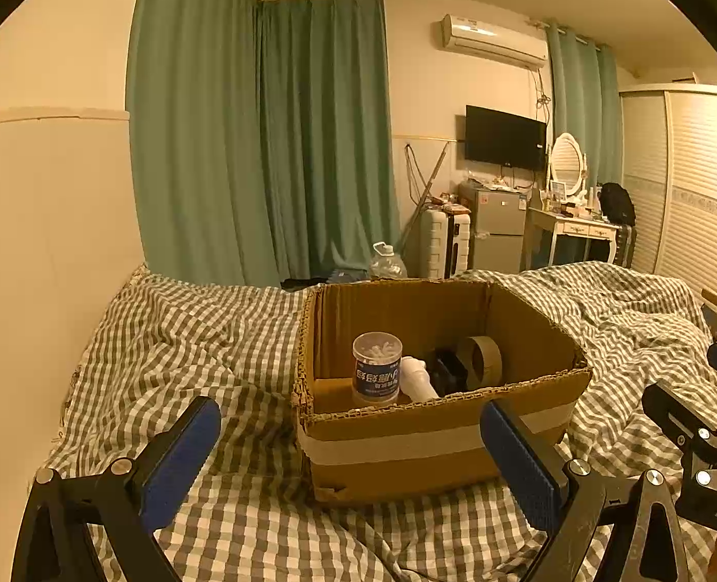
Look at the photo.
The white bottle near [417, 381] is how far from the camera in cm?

39.5

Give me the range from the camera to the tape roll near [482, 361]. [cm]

38.1

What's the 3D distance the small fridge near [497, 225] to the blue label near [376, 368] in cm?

191.0

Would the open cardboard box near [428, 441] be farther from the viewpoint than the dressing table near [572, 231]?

no

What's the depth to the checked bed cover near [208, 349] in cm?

43.3

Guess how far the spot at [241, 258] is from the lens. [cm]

163.3

